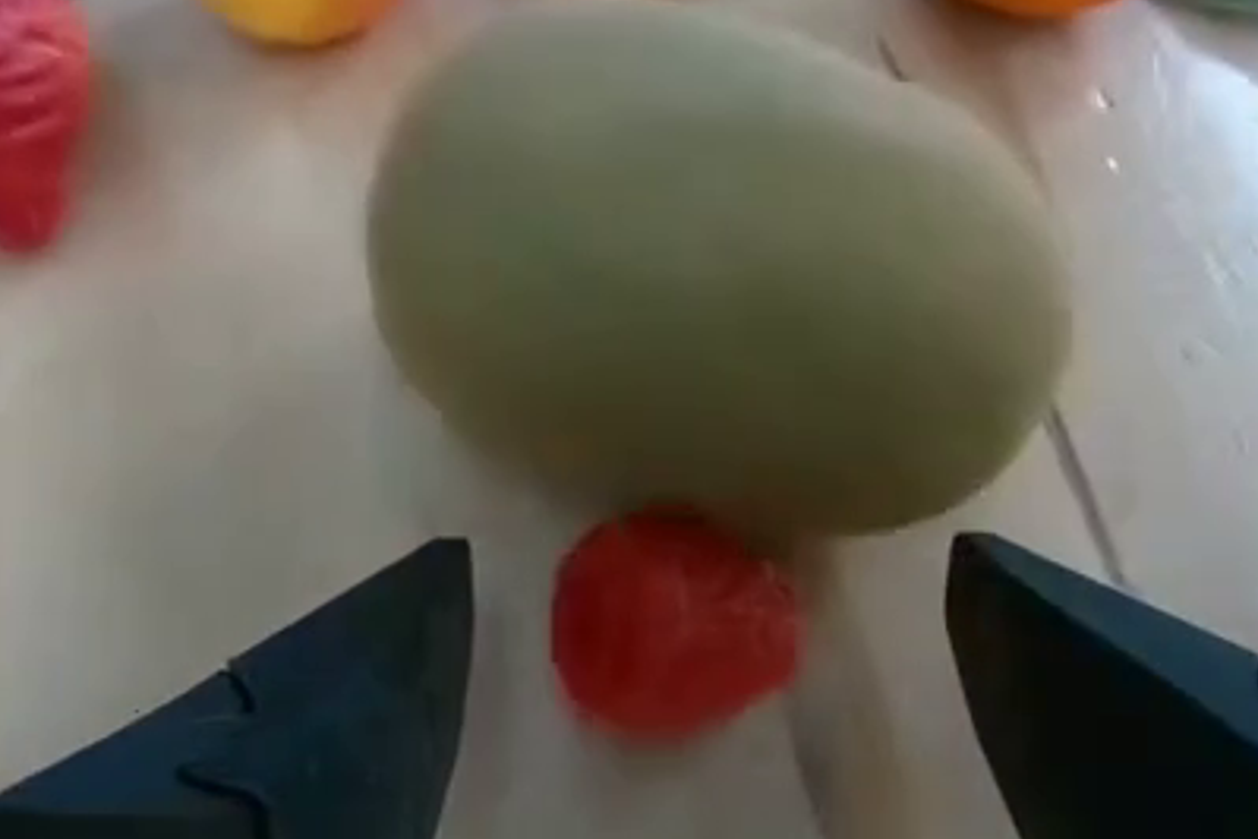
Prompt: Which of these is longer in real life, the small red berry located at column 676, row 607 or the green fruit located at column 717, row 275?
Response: The green fruit

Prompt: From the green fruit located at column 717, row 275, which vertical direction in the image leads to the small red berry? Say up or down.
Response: Down

